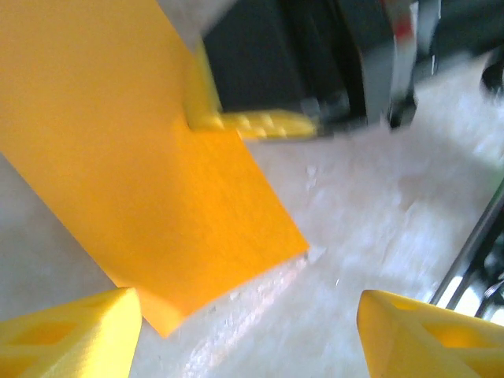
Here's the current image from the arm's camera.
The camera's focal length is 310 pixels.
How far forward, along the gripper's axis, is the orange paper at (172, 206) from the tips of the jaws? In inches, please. 3
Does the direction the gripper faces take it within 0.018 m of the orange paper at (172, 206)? no
